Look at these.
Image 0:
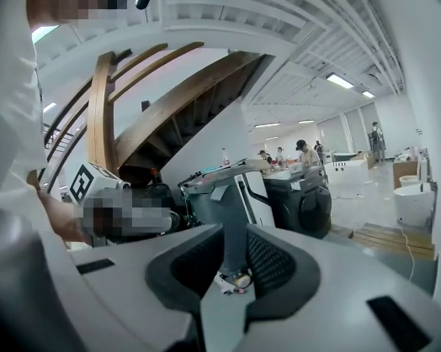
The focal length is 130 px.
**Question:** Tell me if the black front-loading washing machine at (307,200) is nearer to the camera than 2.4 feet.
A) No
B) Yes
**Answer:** A) No

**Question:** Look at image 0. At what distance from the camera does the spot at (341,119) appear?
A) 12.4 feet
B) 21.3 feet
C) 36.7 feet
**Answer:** A) 12.4 feet

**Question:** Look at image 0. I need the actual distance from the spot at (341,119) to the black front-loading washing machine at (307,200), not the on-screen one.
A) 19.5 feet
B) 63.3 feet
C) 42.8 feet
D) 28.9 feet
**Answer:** A) 19.5 feet

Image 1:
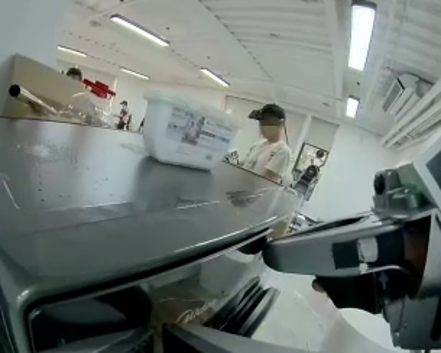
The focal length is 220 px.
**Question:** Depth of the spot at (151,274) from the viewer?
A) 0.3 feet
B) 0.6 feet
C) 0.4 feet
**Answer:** A) 0.3 feet

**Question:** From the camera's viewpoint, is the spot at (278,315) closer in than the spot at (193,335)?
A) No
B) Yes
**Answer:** A) No

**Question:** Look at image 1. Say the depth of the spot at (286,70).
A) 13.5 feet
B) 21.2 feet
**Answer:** A) 13.5 feet

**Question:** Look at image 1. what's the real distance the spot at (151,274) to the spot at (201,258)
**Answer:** 0.1 feet

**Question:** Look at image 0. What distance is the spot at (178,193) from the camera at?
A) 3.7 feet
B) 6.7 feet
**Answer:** B) 6.7 feet

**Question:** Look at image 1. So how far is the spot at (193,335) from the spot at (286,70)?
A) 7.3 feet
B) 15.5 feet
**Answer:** B) 15.5 feet

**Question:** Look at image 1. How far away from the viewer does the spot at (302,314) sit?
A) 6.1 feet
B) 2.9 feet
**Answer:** A) 6.1 feet

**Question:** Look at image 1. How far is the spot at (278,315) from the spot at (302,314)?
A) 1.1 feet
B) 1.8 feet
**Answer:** A) 1.1 feet

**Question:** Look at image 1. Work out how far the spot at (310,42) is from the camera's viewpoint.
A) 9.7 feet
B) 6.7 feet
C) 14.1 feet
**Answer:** A) 9.7 feet

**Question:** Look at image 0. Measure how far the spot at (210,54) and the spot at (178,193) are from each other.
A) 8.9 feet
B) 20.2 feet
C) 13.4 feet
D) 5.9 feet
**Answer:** A) 8.9 feet

